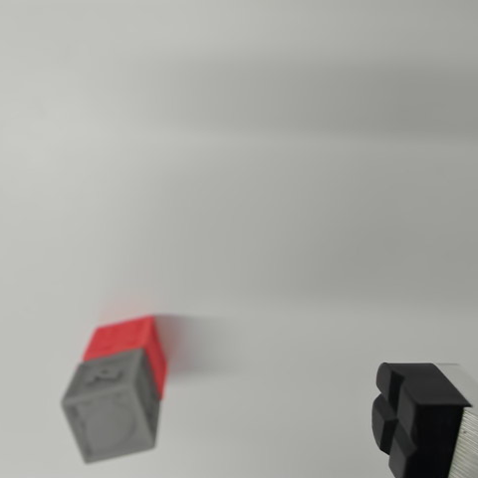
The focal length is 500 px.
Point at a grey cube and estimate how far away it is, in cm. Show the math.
Location: (111, 400)
Opposite edges: (100, 358), (124, 454)
Size in pixels = sqrt((124 - 100)**2 + (454 - 358)**2) = 99 px
Actual size ~ 7.2 cm
Depth = focal length * actual size / size in pixels = 500 * 7.2 / 99 = 36.4 cm
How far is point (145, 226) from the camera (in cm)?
42.5
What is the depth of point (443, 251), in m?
0.422
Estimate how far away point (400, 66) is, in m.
0.384
